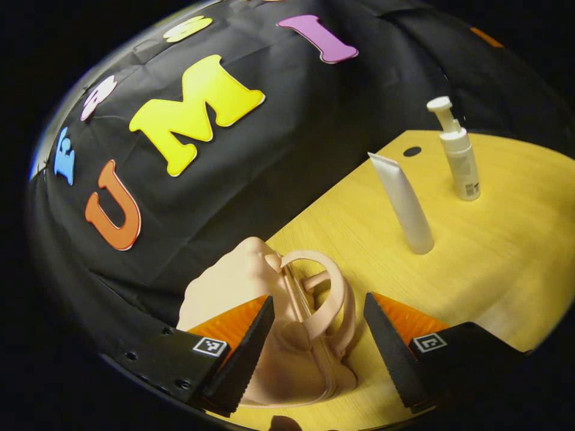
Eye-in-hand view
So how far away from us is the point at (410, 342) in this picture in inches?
around 2.3 inches
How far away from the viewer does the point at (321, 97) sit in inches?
around 14.4 inches
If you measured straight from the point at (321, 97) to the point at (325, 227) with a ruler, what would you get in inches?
around 13.6 inches
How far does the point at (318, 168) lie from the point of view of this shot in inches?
around 17.3 inches
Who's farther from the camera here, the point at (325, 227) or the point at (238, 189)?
the point at (238, 189)
